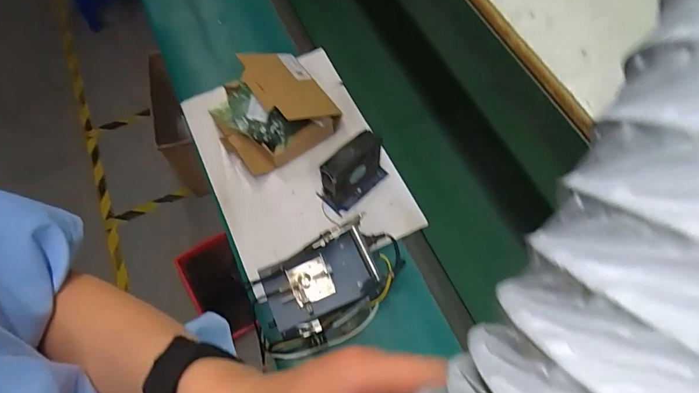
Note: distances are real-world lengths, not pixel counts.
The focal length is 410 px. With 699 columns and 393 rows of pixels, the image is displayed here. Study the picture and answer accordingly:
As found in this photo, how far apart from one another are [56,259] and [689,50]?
368 mm

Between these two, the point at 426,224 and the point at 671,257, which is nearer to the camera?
the point at 671,257

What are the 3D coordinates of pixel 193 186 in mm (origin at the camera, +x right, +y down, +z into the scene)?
(-647, -40, 1696)

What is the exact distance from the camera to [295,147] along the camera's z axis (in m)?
0.815

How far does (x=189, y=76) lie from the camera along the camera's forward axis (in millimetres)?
1412

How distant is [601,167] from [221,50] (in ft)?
4.440

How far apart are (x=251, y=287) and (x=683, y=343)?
65.2 cm

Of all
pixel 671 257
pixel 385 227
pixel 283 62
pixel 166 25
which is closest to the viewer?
pixel 671 257

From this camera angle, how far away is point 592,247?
12.1 centimetres

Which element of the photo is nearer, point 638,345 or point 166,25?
point 638,345

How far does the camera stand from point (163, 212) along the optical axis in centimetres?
171.8

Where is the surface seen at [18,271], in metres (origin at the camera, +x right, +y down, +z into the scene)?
(-0.220, 0.049, 0.269)

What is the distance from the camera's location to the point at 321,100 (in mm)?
879

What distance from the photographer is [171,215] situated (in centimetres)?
172.2

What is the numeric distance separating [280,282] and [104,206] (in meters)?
1.337

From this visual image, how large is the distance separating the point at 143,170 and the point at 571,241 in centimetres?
222.2

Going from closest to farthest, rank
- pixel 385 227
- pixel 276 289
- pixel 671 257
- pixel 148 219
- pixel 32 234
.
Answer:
pixel 671 257, pixel 32 234, pixel 276 289, pixel 385 227, pixel 148 219

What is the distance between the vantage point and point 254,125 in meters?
0.844

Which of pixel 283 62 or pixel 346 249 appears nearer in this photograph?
pixel 346 249

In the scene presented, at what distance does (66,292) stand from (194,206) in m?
1.492

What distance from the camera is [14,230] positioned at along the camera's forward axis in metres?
0.272

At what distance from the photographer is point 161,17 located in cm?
135.5

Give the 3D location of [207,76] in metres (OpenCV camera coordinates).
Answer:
(-0.478, -0.402, 1.391)
